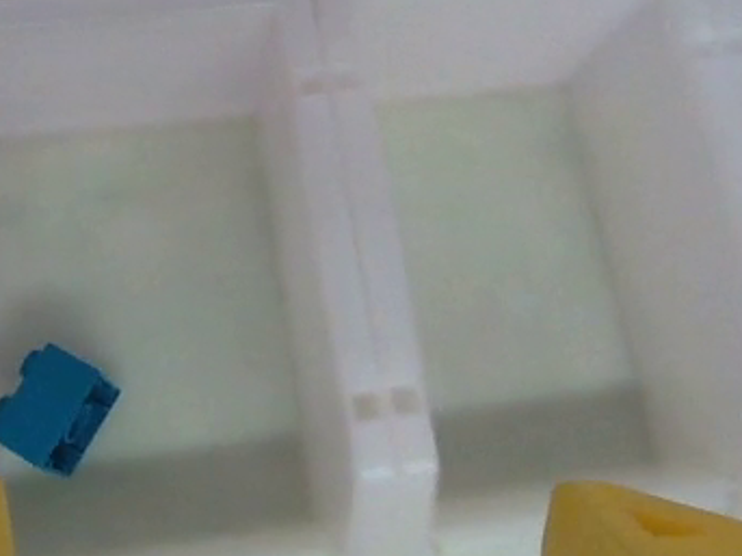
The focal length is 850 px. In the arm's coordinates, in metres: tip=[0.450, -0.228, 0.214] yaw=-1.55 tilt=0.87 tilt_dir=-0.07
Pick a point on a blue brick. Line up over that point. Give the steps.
Blue brick: pixel (53, 409)
Going straight down, the gripper lands at: (210, 498)
Error right in the image ≈ -0.048 m
Error up in the image ≈ 0.023 m
Image right, in the arm's axes = (cos(yaw), sin(yaw)) = (cos(-1.55), sin(-1.55)) = (0.021, -1.000)
Image up, in the arm's axes = (-sin(yaw), cos(yaw)) = (1.000, 0.021)
Move = error right × image right + error up × image up = -0.048 × (0.021, -1.000) + 0.023 × (1.000, 0.021) = (0.022, 0.048) m
Goal = tip + move = (0.450, -0.228) + (0.022, 0.048) = (0.472, -0.180) m
Length of the move = √(0.022² + 0.048²) = 0.053 m
Lined up to begin with (within 0.02 m)? 0.053 ≥ 0.02, so no
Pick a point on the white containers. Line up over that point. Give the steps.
White containers: pixel (319, 42)
Going straight down, the gripper lands at: (210, 498)
Error right in the image ≈ 0.024 m
Error up in the image ≈ 0.123 m
Image right, in the arm's axes = (cos(yaw), sin(yaw)) = (cos(-1.55), sin(-1.55)) = (0.021, -1.000)
Image up, in the arm's axes = (-sin(yaw), cos(yaw)) = (1.000, 0.021)
Move = error right × image right + error up × image up = 0.024 × (0.021, -1.000) + 0.123 × (1.000, 0.021) = (0.124, -0.021) m
Goal = tip + move = (0.450, -0.228) + (0.124, -0.021) = (0.574, -0.249) m
Length of the move = √(0.124² + (-0.021)²) = 0.126 m
Lined up to begin with (within 0.02 m)? 0.126 ≥ 0.02, so no
